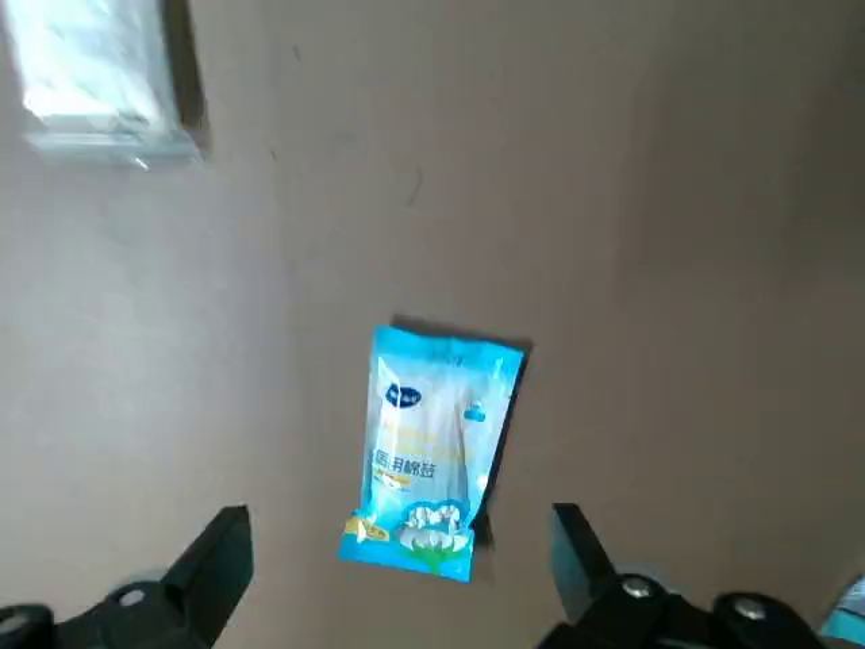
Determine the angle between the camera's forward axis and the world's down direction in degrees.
17°

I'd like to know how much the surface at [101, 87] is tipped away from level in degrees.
4°

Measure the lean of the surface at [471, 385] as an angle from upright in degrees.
87°

